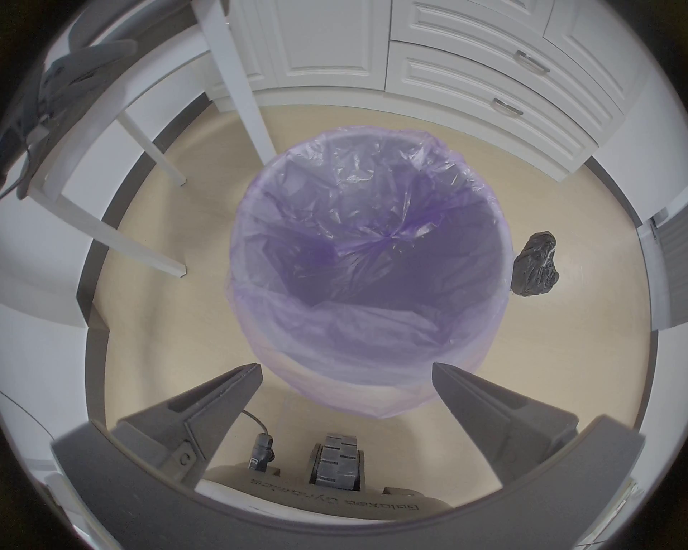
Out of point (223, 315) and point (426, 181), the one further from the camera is point (223, 315).
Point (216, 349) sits 337 mm from the camera.
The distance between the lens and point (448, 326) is 121 mm.
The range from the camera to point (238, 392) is 64 mm.
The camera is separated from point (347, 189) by 190 mm.
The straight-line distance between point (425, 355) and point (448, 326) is 30 mm.
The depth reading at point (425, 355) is 108 mm.
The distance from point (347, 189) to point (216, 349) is 405 mm.
